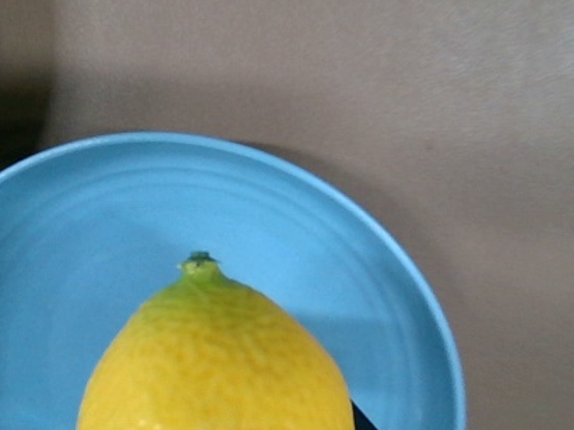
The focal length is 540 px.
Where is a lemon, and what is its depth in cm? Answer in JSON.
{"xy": [217, 425], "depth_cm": 9.0}
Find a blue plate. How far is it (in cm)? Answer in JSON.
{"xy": [37, 268], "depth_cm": 18.7}
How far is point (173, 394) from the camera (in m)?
0.09
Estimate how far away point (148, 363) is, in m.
0.10
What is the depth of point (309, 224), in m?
0.18
